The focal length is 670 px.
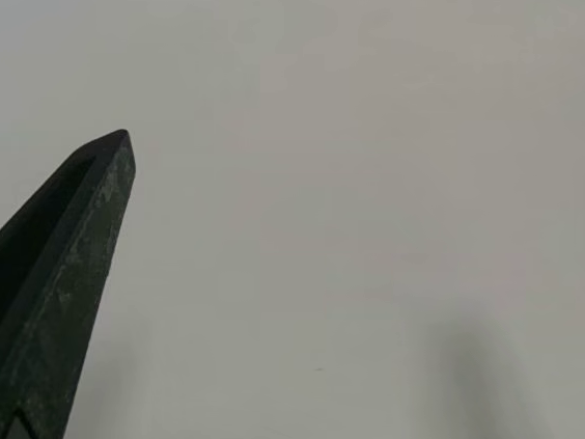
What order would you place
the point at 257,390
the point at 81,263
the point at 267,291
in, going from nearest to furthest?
the point at 81,263, the point at 257,390, the point at 267,291

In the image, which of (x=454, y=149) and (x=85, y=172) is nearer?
(x=85, y=172)

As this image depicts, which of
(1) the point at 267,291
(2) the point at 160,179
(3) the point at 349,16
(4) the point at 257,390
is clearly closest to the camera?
(4) the point at 257,390

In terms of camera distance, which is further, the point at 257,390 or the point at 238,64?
the point at 238,64

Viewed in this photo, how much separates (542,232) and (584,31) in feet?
0.339

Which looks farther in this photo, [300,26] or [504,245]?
[300,26]

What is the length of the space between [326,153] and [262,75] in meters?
0.066

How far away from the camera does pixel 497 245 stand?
208mm

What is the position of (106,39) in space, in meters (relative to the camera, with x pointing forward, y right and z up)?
(0.367, -0.102, 0.099)

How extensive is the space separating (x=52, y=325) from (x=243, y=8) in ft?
0.945

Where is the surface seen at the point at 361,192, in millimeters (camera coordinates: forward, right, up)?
(239, 25, 10)

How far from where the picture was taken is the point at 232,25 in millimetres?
338

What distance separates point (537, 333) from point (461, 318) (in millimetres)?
22

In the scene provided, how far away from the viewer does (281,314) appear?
0.708 feet

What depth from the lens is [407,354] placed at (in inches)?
7.62

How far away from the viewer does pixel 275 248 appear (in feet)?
0.767

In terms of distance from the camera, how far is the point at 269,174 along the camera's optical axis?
0.259 meters

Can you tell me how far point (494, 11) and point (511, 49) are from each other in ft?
0.096

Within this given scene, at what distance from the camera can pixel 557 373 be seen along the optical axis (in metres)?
0.177

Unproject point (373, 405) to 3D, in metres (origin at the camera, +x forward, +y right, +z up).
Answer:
(0.187, 0.023, -0.051)

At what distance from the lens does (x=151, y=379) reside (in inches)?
8.45

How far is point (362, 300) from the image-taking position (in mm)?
210

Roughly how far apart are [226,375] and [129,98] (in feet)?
0.546
